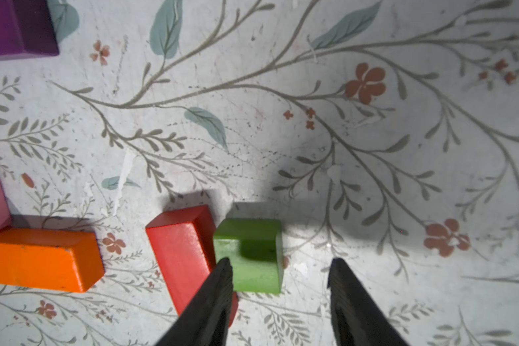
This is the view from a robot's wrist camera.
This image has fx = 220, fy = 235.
How long is a straight line from the fingertips to the small green cube? No need to be exact. 20 mm
Starting from the current fingertip position, how should the arm move in the gripper frame to reach the red block at [180, 232]? No need to be exact. left 51 mm, up 4 mm, forward 16 mm
To grab the orange bar, do I steer left or right? left
Robot, how far forward along the tool axis is the orange bar from your fingertips? No need to be exact. 23 mm
